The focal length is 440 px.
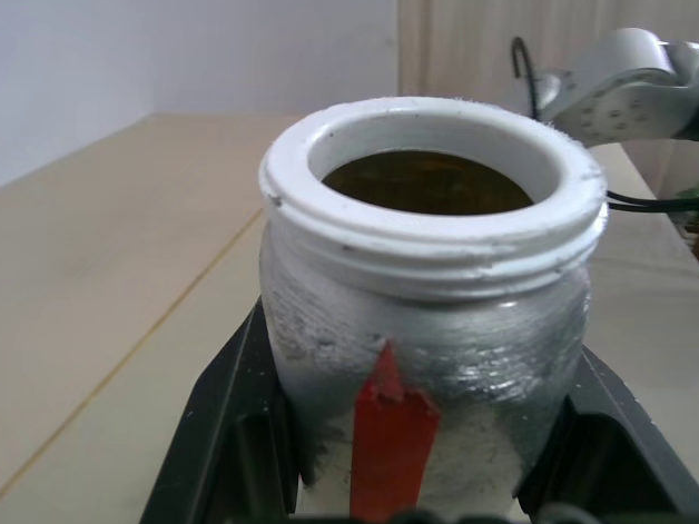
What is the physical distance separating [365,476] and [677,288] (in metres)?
0.339

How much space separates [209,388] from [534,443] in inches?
1.83

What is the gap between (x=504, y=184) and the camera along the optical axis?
0.066m

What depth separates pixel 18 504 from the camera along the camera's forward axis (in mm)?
213

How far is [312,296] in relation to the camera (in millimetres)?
55

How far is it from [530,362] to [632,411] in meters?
0.020

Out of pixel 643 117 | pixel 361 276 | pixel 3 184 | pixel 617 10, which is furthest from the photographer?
pixel 617 10

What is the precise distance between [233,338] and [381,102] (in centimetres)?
4.4

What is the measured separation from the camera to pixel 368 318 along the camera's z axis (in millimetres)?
53

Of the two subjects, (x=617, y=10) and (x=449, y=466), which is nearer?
(x=449, y=466)

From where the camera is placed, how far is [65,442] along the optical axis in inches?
9.44

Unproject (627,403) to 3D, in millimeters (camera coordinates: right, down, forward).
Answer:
(40, 20, 62)

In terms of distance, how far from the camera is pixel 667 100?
0.263m

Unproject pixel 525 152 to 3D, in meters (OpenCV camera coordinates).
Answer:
(0.025, -0.016, 0.062)

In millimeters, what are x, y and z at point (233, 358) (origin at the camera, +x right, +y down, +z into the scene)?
(-18, 15, 67)

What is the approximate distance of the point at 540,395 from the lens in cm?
5.7

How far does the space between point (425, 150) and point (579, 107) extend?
0.259 metres

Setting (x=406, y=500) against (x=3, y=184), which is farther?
(x=3, y=184)

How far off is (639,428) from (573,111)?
0.884ft

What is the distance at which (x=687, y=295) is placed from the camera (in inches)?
11.90

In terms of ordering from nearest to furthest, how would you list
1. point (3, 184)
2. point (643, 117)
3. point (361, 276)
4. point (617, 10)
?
point (361, 276), point (643, 117), point (3, 184), point (617, 10)

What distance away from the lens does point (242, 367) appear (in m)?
0.065

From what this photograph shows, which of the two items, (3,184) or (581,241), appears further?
(3,184)
